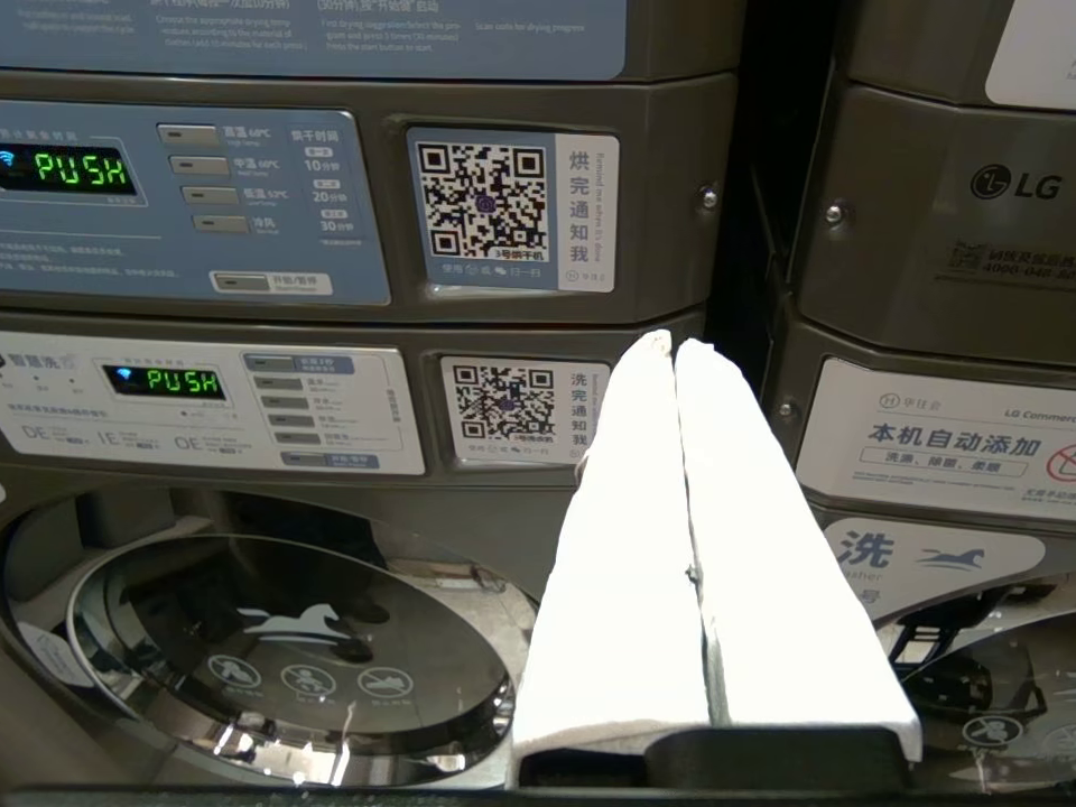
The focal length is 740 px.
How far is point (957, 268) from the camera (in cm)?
36.5
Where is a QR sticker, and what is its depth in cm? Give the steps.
Pixel: (483, 181)
Opposite edges: (424, 202), (548, 202)
Apparent size = 548 - 424 = 124 px
Real size ≈ 6.1 cm
Distance = focal length · real size / apparent size = 740 · 6.1 / 124 = 36.4 cm
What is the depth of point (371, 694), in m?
0.715
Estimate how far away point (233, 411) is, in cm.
45.3
